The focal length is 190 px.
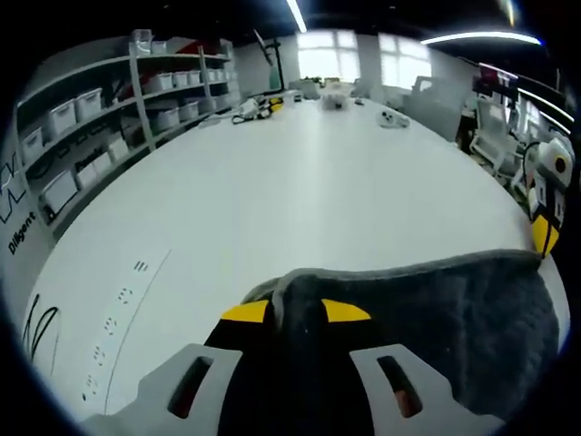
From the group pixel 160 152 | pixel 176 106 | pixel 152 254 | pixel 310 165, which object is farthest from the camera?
pixel 176 106

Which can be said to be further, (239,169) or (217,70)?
(217,70)

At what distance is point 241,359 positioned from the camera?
2.22 inches

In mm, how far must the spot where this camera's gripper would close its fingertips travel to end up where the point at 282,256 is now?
49

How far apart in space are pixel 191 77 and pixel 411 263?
147.69 inches

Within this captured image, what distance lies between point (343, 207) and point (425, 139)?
42.6 centimetres

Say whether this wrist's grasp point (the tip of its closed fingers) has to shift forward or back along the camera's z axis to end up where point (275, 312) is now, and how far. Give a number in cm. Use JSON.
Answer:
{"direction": "back", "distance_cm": 2.5}

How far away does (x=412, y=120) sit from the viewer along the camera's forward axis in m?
0.64

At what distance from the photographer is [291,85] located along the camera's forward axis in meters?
2.47

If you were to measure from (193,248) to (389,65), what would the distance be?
6166 mm

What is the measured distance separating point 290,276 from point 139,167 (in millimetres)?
766

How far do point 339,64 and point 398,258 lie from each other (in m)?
5.82

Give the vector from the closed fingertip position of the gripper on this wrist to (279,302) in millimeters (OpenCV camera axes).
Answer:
(-6, -1, -19)

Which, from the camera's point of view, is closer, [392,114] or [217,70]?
[392,114]

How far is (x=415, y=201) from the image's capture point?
21.0 cm

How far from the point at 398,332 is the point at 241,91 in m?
6.11

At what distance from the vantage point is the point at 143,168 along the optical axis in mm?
518

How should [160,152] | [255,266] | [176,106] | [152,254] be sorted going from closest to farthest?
[255,266], [152,254], [160,152], [176,106]

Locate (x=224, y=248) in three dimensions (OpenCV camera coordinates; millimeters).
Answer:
(-70, 32, 185)

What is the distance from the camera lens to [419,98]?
820 millimetres

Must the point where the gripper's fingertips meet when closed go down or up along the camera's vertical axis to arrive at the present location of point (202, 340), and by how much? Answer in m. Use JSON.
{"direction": "down", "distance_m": 0.042}

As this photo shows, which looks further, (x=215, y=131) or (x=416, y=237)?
(x=215, y=131)

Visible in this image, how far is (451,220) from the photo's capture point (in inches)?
6.90

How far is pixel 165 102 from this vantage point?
253.4 cm

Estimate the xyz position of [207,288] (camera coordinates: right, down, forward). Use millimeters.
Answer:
(-76, 62, 149)

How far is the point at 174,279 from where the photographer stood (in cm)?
15.8

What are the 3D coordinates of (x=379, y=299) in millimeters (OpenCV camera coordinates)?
(62, 59, 120)
